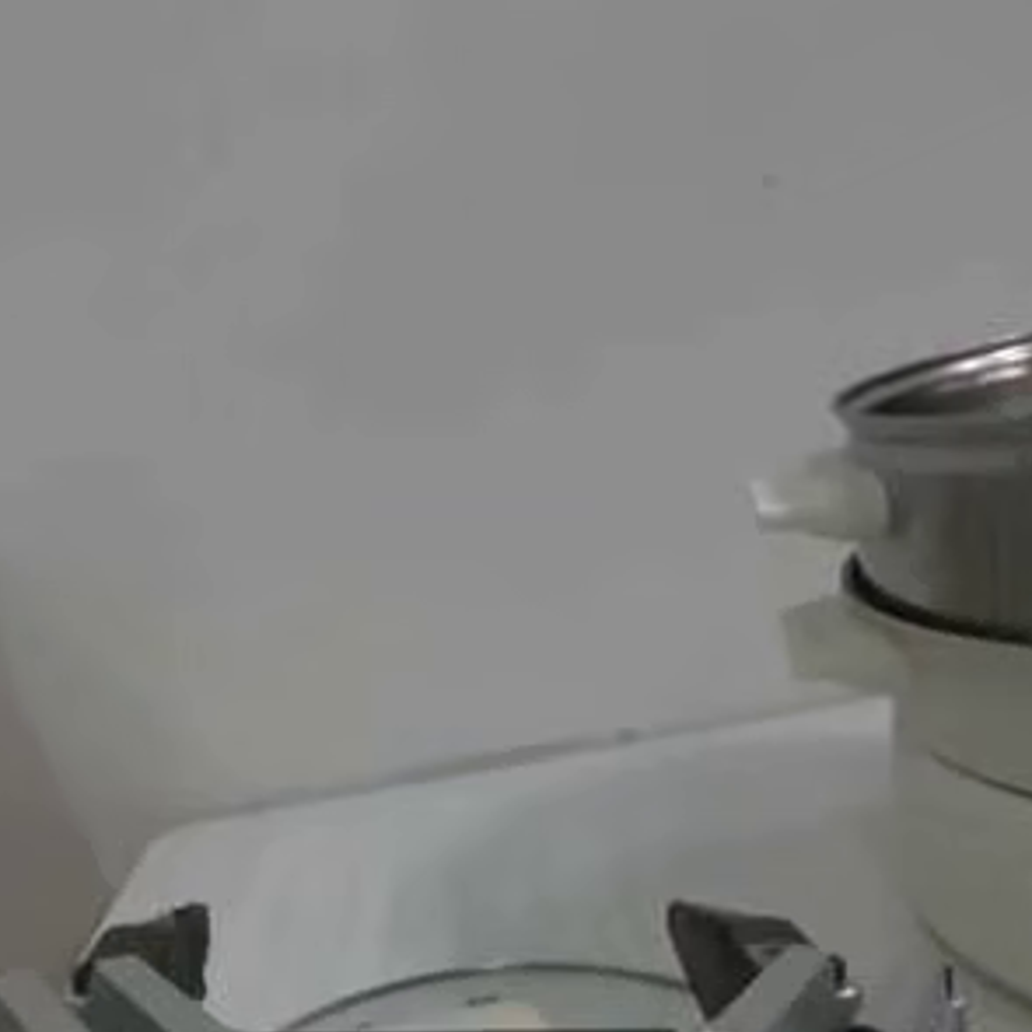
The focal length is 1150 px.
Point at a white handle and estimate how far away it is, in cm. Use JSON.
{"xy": [827, 498], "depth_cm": 43.0}
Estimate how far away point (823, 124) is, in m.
0.654
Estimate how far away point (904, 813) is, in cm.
47.2
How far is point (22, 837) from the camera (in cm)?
81.4
